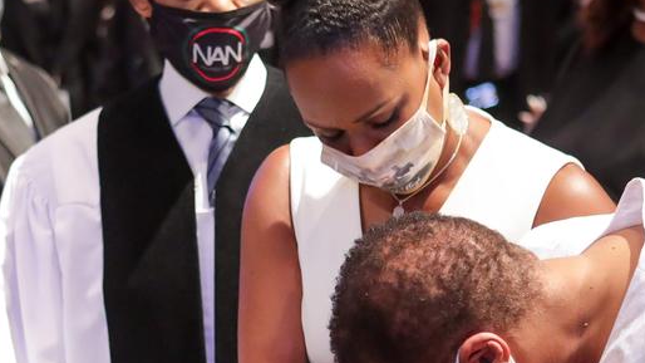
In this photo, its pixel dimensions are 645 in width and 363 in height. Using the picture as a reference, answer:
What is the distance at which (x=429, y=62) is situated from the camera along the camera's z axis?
2754mm

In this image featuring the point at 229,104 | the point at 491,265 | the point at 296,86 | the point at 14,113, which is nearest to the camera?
the point at 491,265

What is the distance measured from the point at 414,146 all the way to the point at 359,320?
1.64ft

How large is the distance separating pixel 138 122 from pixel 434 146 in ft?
2.94

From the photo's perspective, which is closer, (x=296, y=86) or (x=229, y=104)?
(x=296, y=86)

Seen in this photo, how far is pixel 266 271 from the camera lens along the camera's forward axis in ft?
9.09

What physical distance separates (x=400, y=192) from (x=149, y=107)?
2.78 feet

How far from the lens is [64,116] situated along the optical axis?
4.73 metres

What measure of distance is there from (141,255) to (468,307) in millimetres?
1162

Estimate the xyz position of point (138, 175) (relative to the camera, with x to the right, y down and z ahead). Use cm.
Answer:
(-39, -1, 329)

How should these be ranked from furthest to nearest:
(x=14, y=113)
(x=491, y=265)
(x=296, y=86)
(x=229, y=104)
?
(x=14, y=113) → (x=229, y=104) → (x=296, y=86) → (x=491, y=265)

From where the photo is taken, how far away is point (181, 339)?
10.5 feet

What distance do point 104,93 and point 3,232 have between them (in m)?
3.74

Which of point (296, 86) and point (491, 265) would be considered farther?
point (296, 86)

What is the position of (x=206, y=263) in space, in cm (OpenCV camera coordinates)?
(-25, 17, 326)

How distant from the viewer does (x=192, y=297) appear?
323cm

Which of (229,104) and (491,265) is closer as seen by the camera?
(491,265)

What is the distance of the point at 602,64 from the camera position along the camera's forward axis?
4548 mm

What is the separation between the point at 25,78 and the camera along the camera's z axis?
15.1ft

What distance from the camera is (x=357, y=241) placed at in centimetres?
233

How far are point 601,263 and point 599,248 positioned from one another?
4 cm

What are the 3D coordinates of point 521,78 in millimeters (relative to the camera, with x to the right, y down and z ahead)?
(1025, -531, 8138)

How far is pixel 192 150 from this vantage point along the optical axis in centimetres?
335
